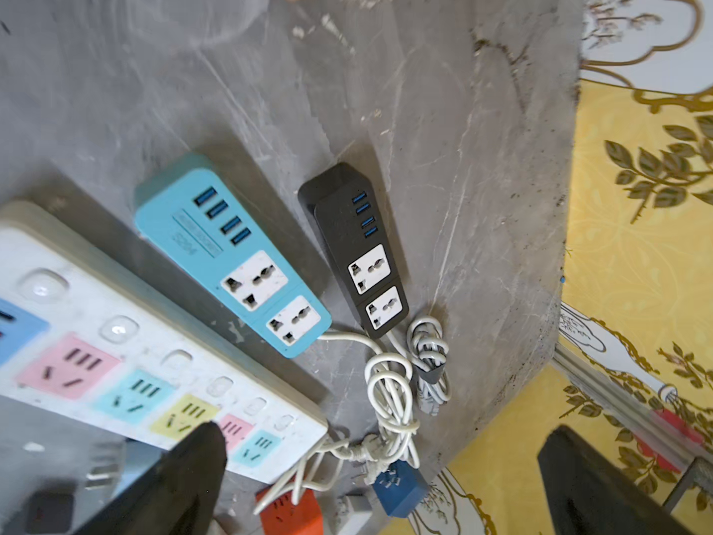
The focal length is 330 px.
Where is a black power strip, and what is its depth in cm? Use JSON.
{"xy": [337, 197], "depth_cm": 22.9}
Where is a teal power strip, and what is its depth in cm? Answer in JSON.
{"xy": [194, 220], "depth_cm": 18.7}
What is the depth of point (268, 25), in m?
0.190
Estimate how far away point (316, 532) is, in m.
0.376
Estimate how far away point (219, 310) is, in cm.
25.4
